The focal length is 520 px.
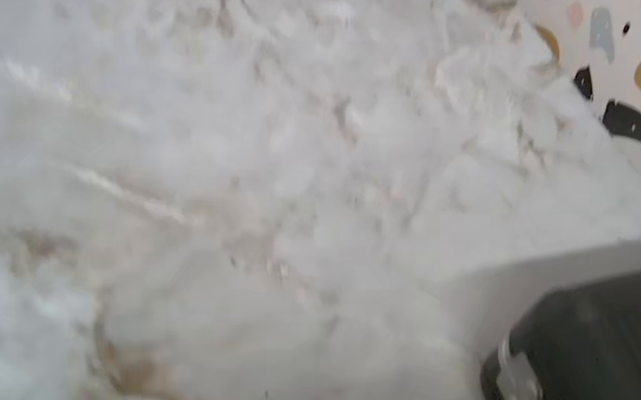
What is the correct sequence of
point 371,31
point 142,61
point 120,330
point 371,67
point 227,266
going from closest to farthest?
point 120,330, point 227,266, point 142,61, point 371,67, point 371,31

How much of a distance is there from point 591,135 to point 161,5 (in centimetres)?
25.6

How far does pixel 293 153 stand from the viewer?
25.8 centimetres

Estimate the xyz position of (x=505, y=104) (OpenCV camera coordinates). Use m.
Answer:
(0.111, -0.053, 0.302)

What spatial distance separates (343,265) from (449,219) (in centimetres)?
5.8

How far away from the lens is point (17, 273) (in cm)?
20.7

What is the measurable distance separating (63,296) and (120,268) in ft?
0.066

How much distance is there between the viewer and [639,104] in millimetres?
339

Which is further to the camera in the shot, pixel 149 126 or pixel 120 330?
pixel 149 126

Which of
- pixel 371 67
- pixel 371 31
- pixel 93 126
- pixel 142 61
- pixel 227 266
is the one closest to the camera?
pixel 227 266

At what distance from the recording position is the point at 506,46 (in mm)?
340

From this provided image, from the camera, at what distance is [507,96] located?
30.7cm

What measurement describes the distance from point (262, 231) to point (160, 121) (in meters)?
0.074

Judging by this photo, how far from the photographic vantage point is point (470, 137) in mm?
282

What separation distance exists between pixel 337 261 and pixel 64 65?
16.0 centimetres

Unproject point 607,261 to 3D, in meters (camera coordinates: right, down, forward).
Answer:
(0.143, 0.028, 0.240)

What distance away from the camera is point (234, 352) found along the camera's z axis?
0.642 feet

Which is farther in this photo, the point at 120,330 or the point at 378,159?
the point at 378,159

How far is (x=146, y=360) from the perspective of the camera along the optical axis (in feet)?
0.627

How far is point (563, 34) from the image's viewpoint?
40.4cm

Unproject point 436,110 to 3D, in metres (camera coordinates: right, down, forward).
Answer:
(0.067, -0.047, 0.291)

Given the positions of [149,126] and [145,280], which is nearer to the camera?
[145,280]

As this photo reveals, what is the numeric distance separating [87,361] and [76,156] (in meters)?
0.089
